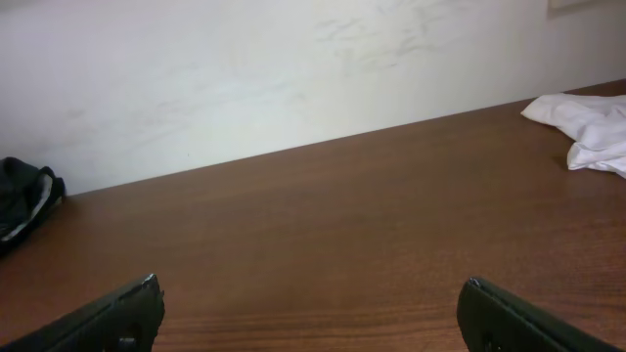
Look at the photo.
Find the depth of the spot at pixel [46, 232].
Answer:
60.5 centimetres
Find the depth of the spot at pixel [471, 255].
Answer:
30.7 centimetres
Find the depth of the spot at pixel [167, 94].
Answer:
61.2 centimetres
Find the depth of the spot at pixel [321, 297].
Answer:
31.0 centimetres
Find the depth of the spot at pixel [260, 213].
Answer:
46.9 centimetres
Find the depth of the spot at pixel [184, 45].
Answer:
56.4 centimetres
